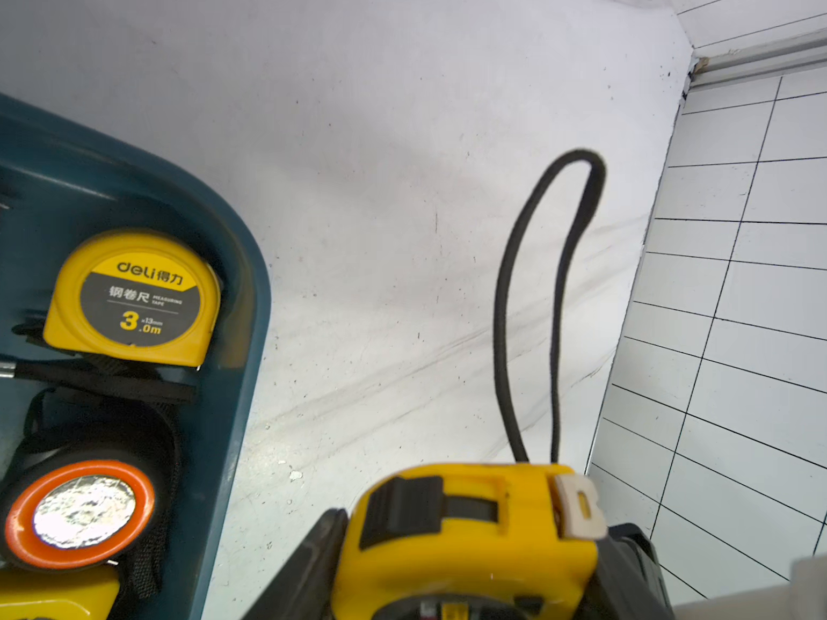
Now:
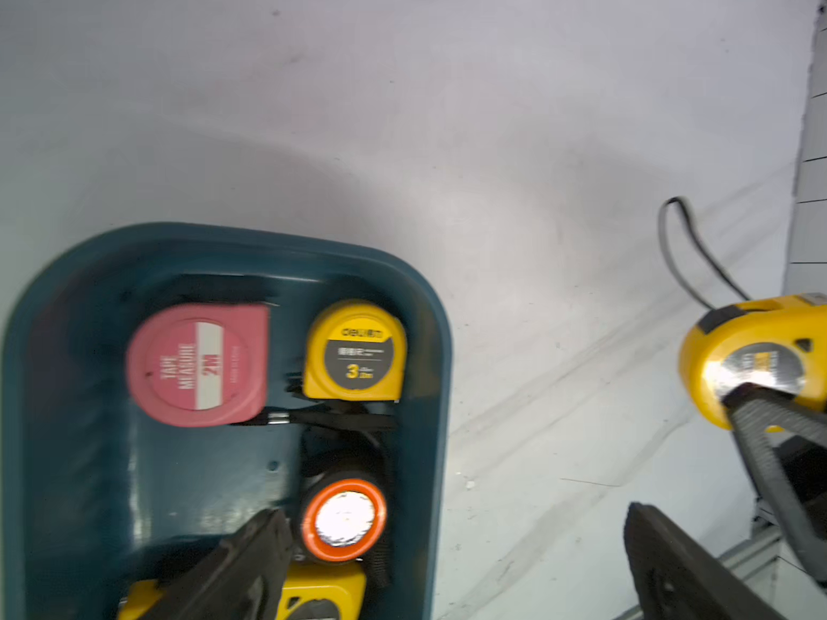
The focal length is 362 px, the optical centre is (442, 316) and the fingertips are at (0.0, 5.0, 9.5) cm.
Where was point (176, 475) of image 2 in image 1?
out of view
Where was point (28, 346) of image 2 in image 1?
out of view
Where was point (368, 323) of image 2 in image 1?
[162, 263]
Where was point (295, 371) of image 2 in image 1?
[39, 308]
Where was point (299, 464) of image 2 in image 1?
[22, 436]
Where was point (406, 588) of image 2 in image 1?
[172, 597]
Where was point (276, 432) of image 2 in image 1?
out of view
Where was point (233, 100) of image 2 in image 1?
out of view
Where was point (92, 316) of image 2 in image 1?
out of view
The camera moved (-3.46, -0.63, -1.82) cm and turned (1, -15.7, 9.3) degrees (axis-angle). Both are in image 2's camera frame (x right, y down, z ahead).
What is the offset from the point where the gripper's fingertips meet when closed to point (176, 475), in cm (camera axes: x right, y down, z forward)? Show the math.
In image 1: out of view, so can't triangulate
Depth by eye ~ 19.4 cm
Right of the camera ~ -14.3 cm
Down from the camera ~ 8.0 cm
From the fingertips = (right, down, depth) - fingertips = (-14.3, 8.0, 19.4) - (0.0, 5.0, 9.5) = (-14.3, 3.0, 9.9) cm
Between the fingers? no
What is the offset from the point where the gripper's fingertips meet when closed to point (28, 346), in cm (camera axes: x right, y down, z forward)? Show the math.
In image 1: out of view, so can't triangulate
Depth by eye ~ 12.3 cm
Right of the camera = (x - centre x) * depth / focal length = (28 - 442) * 12.3 / 362 = -14.1 cm
Down from the camera = (y - centre y) * depth / focal length = (346 - 316) * 12.3 / 362 = 1.0 cm
From the fingertips = (right, down, depth) - fingertips = (-14.1, 1.0, 12.3) - (0.0, 5.0, 9.5) = (-14.1, -4.0, 2.8) cm
Between the fingers? no
